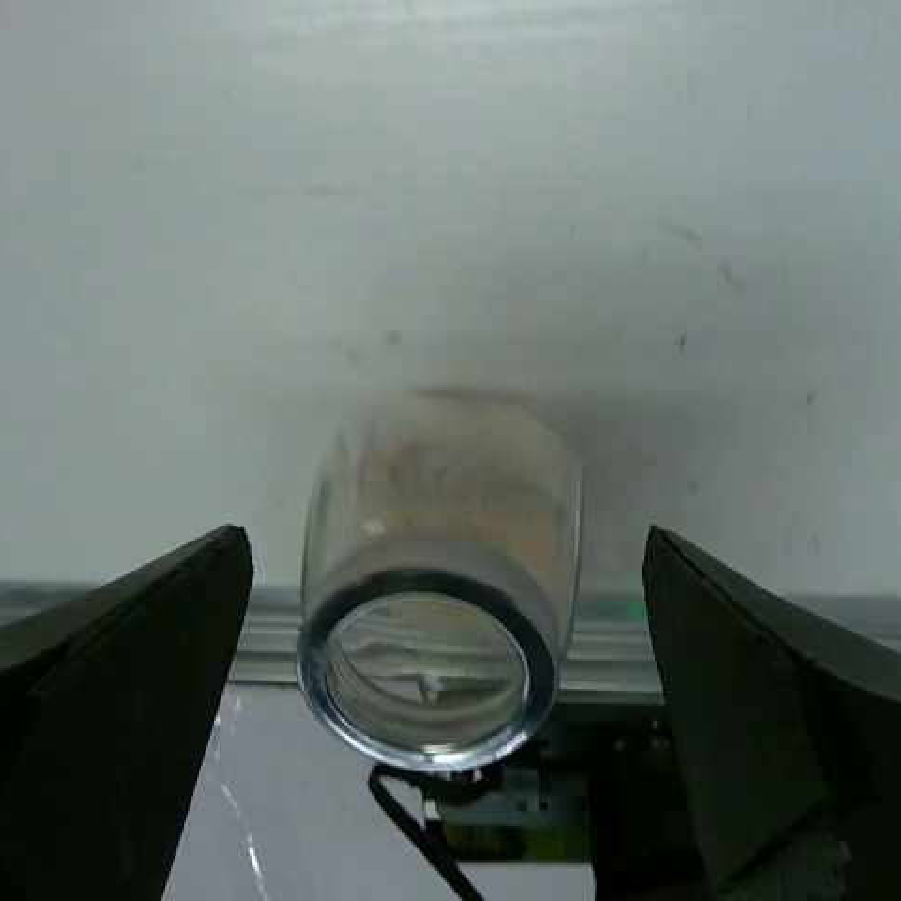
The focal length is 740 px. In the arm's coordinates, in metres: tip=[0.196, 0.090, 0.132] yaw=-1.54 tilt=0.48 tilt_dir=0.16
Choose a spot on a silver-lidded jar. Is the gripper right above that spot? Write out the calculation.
Silver-lidded jar: at (462, 539)
Going straight down, the gripper lands at: (483, 371)
Gap right in the picture ≈ 0.000 m
Gap up in the picture ≈ -0.017 m
Picture right, in the arm's axes = (cos(yaw), sin(yaw)) = (cos(-1.54), sin(-1.54)) = (0.031, -1.000)
Picture up, in the arm's axes = (-sin(yaw), cos(yaw)) = (1.000, 0.031)
Move = gap right × picture right + gap up × picture up = 0.000 × (0.031, -1.000) + (-0.017) × (1.000, 0.031) = (-0.017, -0.001) m
Target = tip + move = (0.196, 0.090) + (-0.017, -0.001) = (0.179, 0.089) m
Length of the move = √((-0.017)² + (-0.001)²) = 0.017 m
Lined up (within 0.02 m)? 0.017 < 0.02, so yes
